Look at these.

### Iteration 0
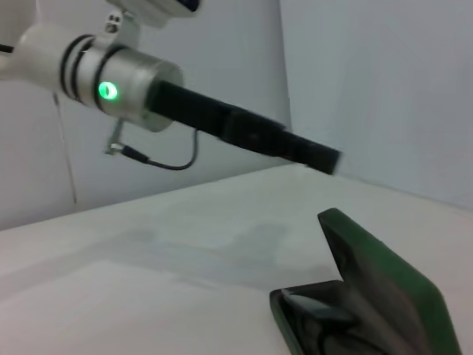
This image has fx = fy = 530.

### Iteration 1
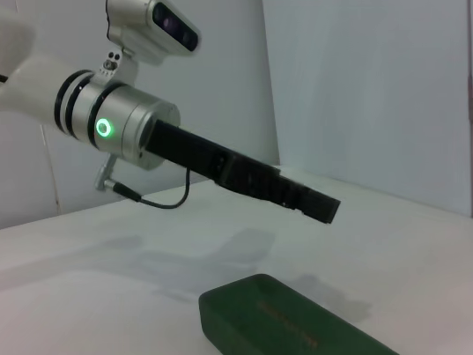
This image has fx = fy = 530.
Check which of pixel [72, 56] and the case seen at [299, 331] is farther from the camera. pixel [72, 56]
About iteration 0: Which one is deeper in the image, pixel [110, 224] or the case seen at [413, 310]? pixel [110, 224]
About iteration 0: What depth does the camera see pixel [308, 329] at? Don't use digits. four hundred ten millimetres
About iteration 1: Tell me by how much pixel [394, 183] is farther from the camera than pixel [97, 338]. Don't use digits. two hundred fifty-six millimetres
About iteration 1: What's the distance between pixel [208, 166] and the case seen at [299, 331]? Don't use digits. one hundred thirty-two millimetres
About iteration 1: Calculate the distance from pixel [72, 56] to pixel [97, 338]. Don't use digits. four hundred sixty-one millimetres
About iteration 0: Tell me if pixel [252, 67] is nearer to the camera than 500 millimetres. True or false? false
